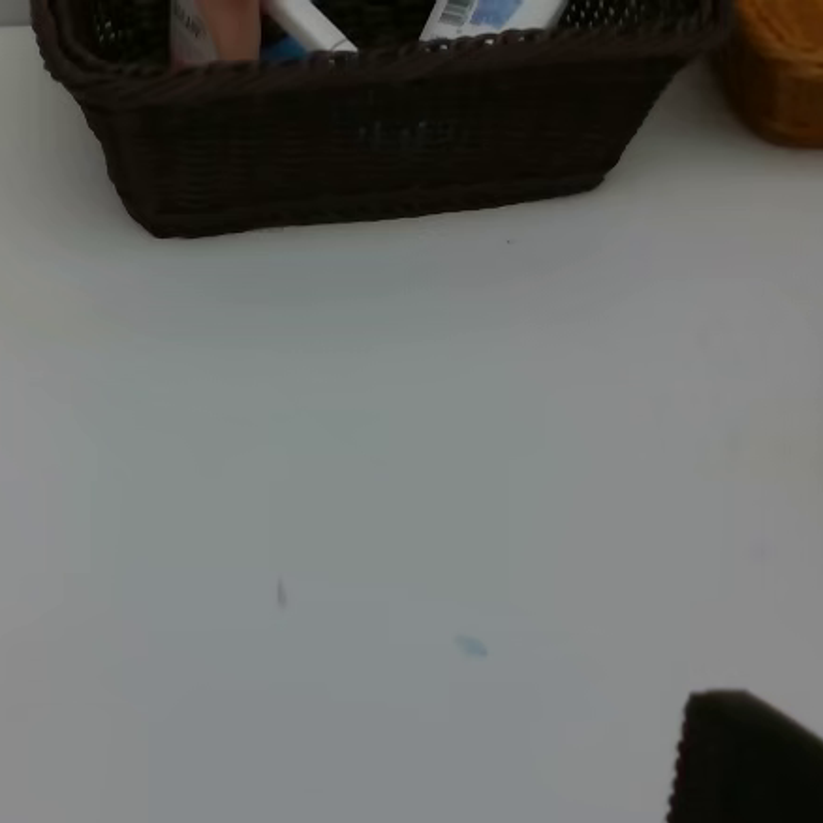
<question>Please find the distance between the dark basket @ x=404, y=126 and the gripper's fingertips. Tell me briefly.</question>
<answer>About 37.9 cm.</answer>
